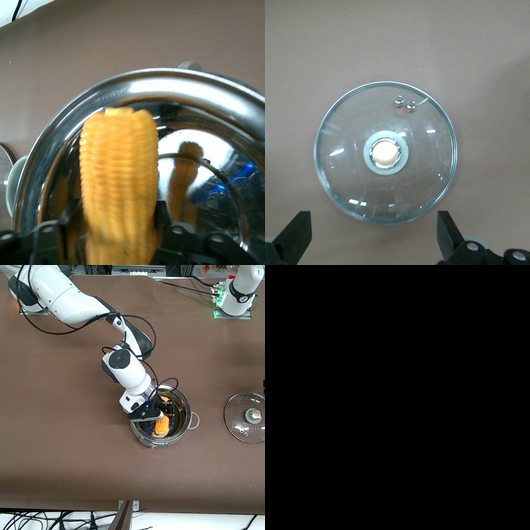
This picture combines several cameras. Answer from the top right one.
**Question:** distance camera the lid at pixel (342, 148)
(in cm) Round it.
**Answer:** 36 cm

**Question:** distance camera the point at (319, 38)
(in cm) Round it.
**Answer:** 37 cm

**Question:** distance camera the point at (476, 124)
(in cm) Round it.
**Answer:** 38 cm

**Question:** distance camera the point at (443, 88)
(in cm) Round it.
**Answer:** 38 cm

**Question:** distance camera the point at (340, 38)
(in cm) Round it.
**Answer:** 37 cm

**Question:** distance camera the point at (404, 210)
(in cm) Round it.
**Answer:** 36 cm

